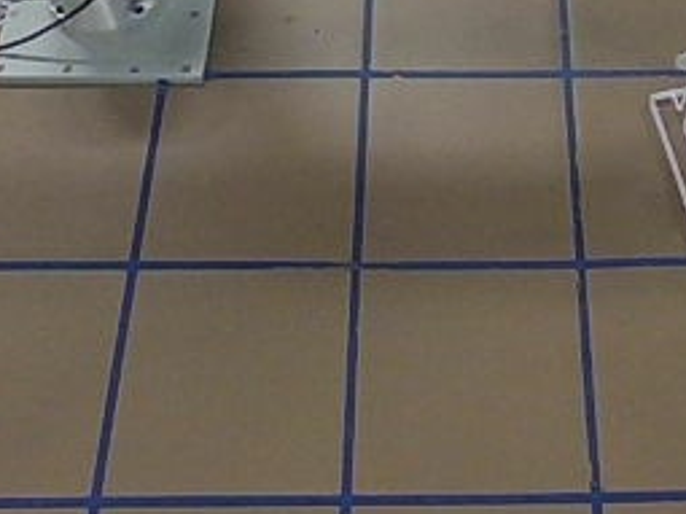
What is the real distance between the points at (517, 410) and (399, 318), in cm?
15.3
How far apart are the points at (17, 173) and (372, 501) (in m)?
0.542
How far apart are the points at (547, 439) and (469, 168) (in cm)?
30.8
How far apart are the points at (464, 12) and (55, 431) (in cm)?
64.8
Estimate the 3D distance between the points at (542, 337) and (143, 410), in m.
0.406
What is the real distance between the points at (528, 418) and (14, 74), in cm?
71.7
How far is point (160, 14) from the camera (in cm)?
120.2
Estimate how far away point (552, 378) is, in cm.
100.1
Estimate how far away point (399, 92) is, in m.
1.171
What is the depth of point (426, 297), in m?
1.047
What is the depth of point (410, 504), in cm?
94.6
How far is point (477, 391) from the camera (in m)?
0.998
